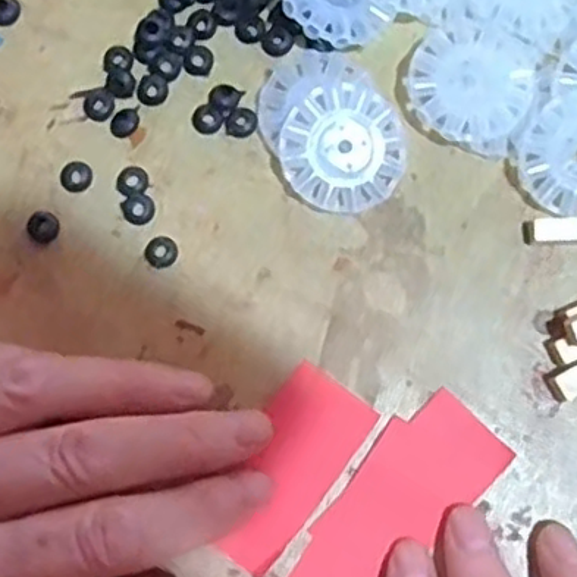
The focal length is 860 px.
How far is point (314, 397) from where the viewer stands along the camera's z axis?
0.26m

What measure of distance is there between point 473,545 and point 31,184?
17.4cm

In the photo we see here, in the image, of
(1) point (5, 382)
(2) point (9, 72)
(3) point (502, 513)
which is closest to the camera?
(1) point (5, 382)

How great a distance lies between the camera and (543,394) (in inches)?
10.36

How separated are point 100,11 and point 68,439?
0.14 metres

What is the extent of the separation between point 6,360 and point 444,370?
12.7cm

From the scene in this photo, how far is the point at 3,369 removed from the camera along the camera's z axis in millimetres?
234

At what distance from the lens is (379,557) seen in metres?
0.26

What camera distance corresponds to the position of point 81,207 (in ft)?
0.91

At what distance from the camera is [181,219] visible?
27.4 cm

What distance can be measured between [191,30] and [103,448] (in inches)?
5.48

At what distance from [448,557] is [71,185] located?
6.34 inches

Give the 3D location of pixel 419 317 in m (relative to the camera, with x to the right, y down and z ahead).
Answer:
(0.041, 0.009, 0.268)

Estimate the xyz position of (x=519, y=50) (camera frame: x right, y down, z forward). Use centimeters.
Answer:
(7.4, -7.7, 27.2)

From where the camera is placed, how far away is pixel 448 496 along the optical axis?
259 millimetres

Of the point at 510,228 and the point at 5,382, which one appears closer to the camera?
the point at 5,382

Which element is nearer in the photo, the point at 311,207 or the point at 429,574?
the point at 429,574

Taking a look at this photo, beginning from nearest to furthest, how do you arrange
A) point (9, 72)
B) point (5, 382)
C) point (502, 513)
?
point (5, 382) < point (502, 513) < point (9, 72)

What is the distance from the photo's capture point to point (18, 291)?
0.27 metres

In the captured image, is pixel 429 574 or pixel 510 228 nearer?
pixel 429 574

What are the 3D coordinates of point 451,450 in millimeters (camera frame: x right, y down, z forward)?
(50, 49, 262)

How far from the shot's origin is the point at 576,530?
0.26 meters

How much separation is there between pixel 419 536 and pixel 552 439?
0.05 meters
